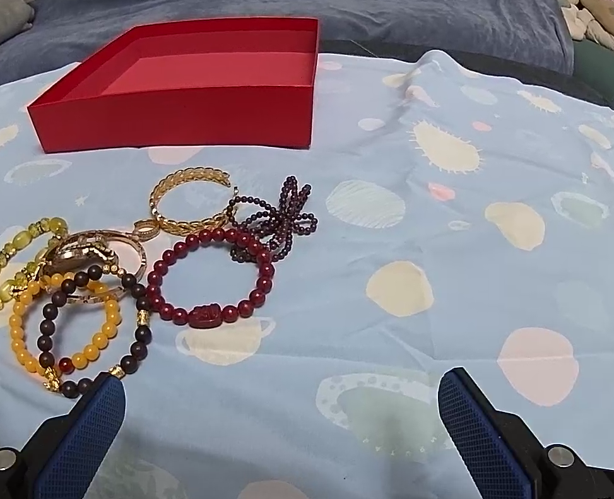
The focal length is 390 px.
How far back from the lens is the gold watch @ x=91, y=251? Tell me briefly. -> It's about 19.6cm away.
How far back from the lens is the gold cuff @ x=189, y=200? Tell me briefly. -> It's about 24.2cm away.
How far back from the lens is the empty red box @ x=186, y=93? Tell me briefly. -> It's about 25.5cm away.
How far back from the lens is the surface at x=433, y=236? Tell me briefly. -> It's about 22.4cm away.
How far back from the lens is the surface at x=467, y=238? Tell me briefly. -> It's about 22.4cm away.
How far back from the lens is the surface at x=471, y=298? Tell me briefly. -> It's about 19.2cm away.
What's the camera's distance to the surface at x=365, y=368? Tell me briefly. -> Depth: 16.5cm.
